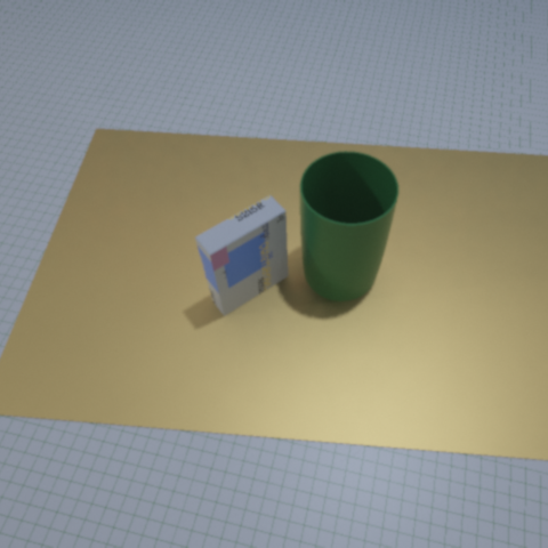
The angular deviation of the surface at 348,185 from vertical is 1°.
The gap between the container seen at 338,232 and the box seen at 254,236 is 0.4 inches.
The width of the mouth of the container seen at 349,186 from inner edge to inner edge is 2.8 inches.
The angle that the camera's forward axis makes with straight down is 33°.
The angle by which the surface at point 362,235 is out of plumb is 0°.
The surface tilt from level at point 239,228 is 1°.
